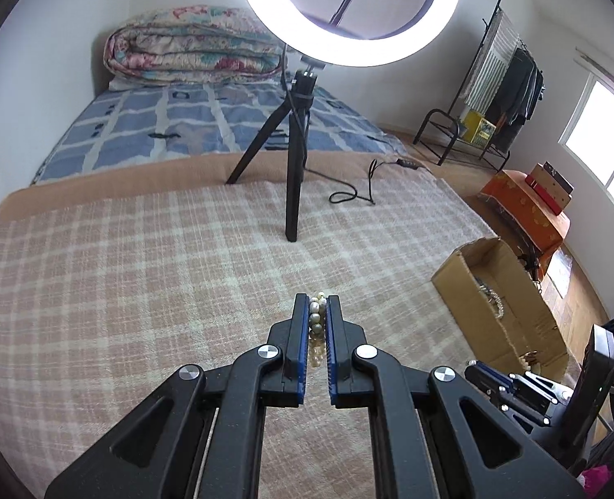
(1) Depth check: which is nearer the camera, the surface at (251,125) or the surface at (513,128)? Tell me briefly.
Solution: The nearer one is the surface at (251,125).
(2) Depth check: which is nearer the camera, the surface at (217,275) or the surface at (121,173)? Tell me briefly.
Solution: The nearer one is the surface at (217,275).
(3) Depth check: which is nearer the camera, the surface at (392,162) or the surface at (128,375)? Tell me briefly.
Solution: The nearer one is the surface at (128,375).
